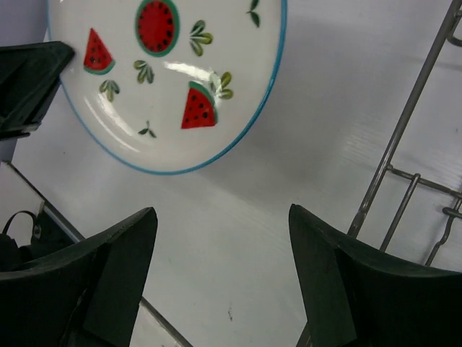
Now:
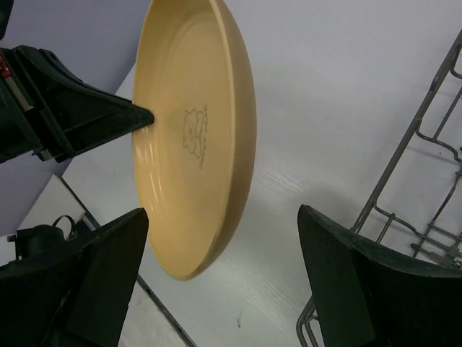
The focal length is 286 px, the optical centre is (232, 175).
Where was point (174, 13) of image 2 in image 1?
out of view
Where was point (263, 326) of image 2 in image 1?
[259, 318]
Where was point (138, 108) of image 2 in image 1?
moved
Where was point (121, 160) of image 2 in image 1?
[67, 134]
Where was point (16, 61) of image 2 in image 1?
moved
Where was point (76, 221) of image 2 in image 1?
[36, 214]
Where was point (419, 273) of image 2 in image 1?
on the gripper
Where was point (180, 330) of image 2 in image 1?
[169, 325]
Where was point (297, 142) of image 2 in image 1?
hidden
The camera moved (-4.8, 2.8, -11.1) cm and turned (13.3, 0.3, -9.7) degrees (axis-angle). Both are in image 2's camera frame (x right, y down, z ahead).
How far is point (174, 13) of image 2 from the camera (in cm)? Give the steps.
In image 1: out of view, so can't triangulate
Depth ≈ 21.3 cm
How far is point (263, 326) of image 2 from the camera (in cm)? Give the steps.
In image 1: (259, 318)
Lens distortion: small
Corrected for the turn = (259, 318) rotated by (-13.3, -0.3, 9.7) degrees = (227, 417)
Disparity in y = 417 - 326 = 91 px
Pixels from centre = 417 - 175 = 242 px
Depth = (focal length * move down - pixels from centre * move ahead) / disparity = (286 * 2.8 - 242 * (-11.1)) / 91 = (800.8 - (-2686.2)) / 91 = 3487 / 91 = 38.3 cm
